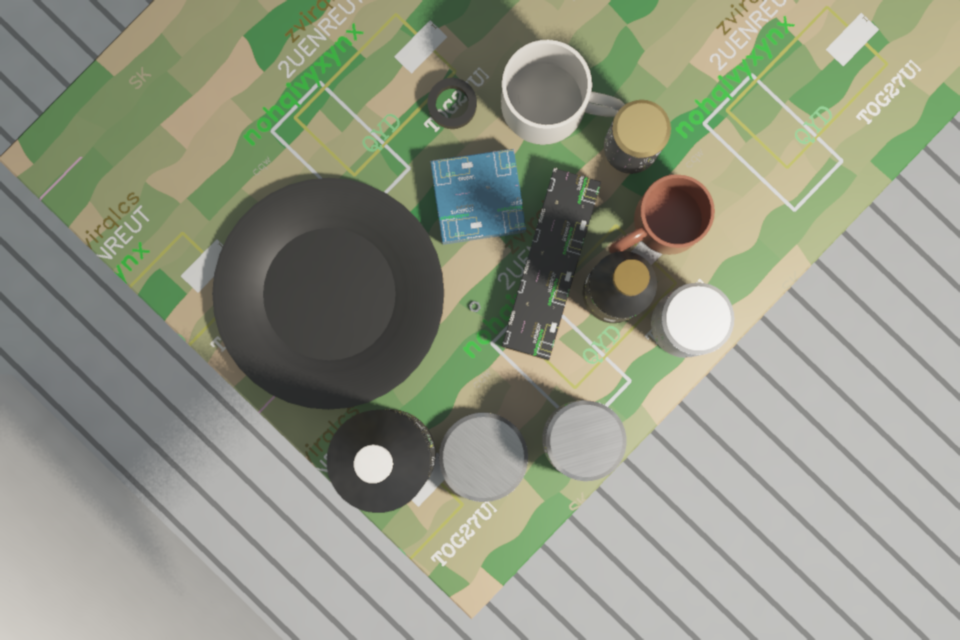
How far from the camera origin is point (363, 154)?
6.222ft

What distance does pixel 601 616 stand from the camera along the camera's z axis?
2788 mm

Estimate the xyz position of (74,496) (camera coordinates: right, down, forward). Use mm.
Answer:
(-512, 223, 2449)

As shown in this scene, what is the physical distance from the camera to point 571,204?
1856 mm

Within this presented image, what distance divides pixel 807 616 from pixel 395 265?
45.74 inches

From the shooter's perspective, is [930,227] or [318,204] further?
[930,227]

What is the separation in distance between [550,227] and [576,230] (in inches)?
0.98

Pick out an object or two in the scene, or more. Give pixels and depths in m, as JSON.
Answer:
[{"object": "can", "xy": [584, 440], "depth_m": 1.774}]

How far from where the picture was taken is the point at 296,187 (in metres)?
1.881

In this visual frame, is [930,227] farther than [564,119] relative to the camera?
Yes

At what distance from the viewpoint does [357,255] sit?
6.194ft

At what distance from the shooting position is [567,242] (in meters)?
1.854

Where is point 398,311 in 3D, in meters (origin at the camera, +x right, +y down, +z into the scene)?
(-0.079, -0.008, 1.884)

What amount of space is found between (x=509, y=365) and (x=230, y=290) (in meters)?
0.280

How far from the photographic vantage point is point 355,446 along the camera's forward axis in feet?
5.280

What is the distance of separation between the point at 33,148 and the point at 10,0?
100.8 cm

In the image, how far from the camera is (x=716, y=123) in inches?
74.71
